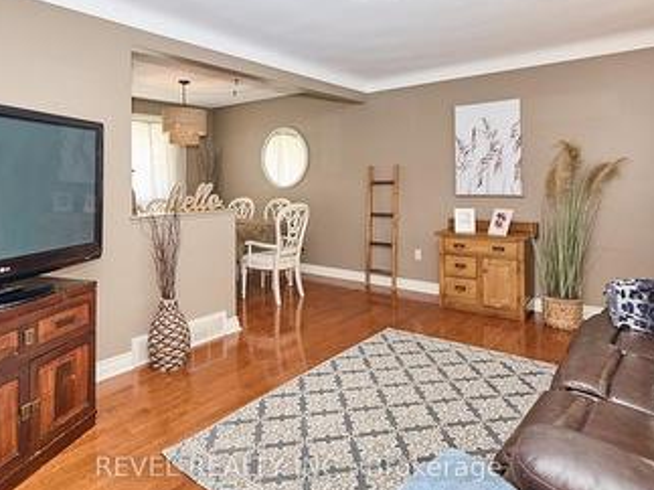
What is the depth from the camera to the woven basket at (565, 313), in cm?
364.5
